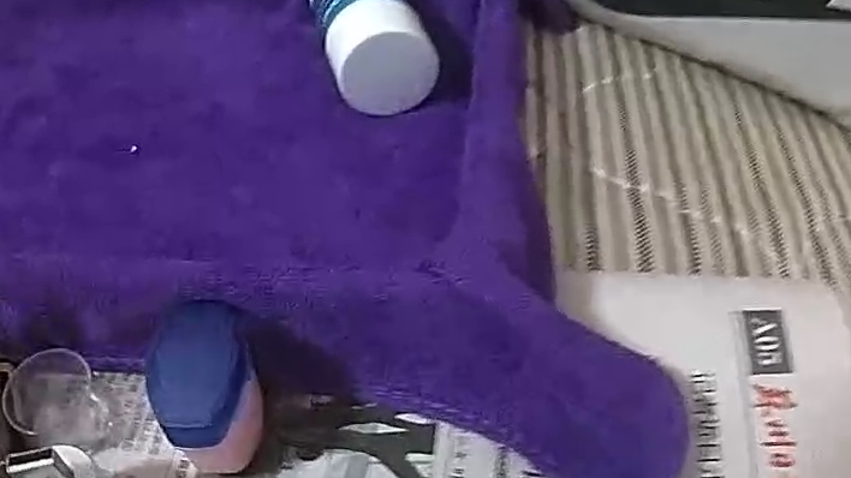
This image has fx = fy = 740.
camera range to the blue cap @ (x=194, y=371)	0.166 metres
the purple cloth @ (x=147, y=138) distance to camera	0.271 metres
the blue cap @ (x=194, y=371) width	0.024 metres
Euclidean the blue cap @ (x=194, y=371)–the purple cloth @ (x=147, y=138)	0.138 metres
